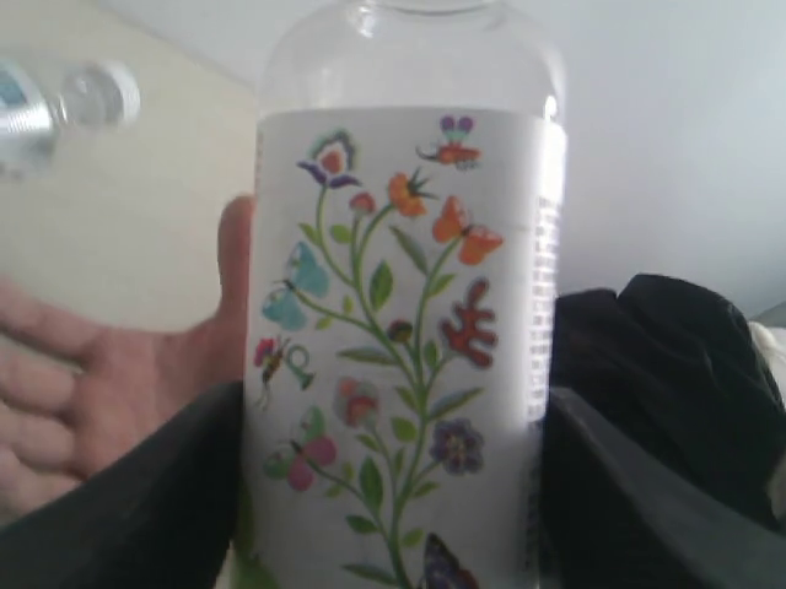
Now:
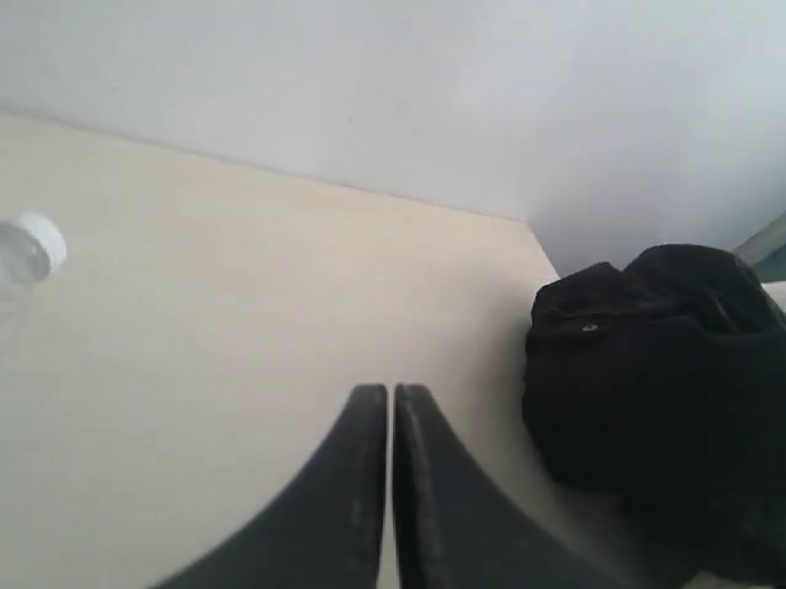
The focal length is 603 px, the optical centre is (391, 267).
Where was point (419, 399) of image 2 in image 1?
on the gripper
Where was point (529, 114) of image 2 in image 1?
[577, 130]
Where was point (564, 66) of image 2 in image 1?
[621, 88]
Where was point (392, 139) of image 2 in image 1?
hidden
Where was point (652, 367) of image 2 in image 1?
[672, 357]
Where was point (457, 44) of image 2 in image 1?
[532, 35]
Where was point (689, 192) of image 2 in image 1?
[699, 259]
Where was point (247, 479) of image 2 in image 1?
hidden
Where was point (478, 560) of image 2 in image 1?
on the gripper
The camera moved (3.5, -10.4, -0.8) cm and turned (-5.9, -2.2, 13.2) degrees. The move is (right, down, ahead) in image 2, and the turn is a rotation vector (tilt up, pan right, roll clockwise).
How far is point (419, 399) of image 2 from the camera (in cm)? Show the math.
Same point in image 1: it moves with the camera, so can't triangulate
Estimated depth ~ 10.9 cm
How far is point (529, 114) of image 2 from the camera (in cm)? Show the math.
Same point in image 1: (577, 130)
Lens distortion: small
With the camera's turn undone = (577, 130) rotated by (5.9, 2.2, -13.2) degrees = (564, 17)
Disparity in y = 17 - 114 = -97 px
Pixels from centre = 17 - 267 = -250 px
Depth = (focal length * move down - pixels from centre * move ahead) / disparity = (603 * (-10.4) - (-250) * (-0.8)) / (-97) = (-6271.2 - 200) / (-97) = -6471.2 / (-97) = 66.7 cm
